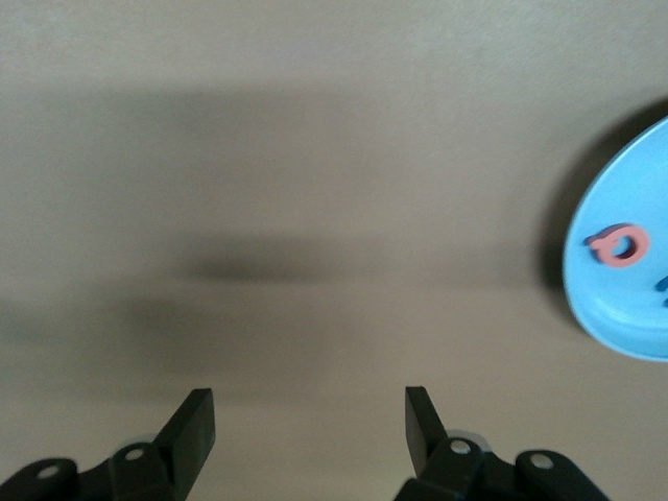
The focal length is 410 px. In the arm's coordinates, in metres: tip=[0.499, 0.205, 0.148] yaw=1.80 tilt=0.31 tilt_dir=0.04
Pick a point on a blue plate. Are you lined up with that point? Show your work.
Blue plate: at (626, 312)
Where the gripper would land: (331, 249)
Offset right in the image ≈ 0.229 m
Offset up in the image ≈ -0.049 m
Image right, in the arm's axes = (cos(yaw), sin(yaw)) = (cos(1.80), sin(1.80)) = (-0.227, 0.974)
Image up, in the arm's axes = (-sin(yaw), cos(yaw)) = (-0.974, -0.227)
Move = offset right · image right + offset up · image up = 0.229 · (-0.227, 0.974) + (-0.049) · (-0.974, -0.227) = (-0.004, 0.234) m
New position = tip + move = (0.499, 0.205) + (-0.004, 0.234) = (0.495, 0.439) m
Length of the move = √((-0.004)² + 0.234²) = 0.234 m
Lined up (within 0.02 m)? 0.234 ≥ 0.02, so no
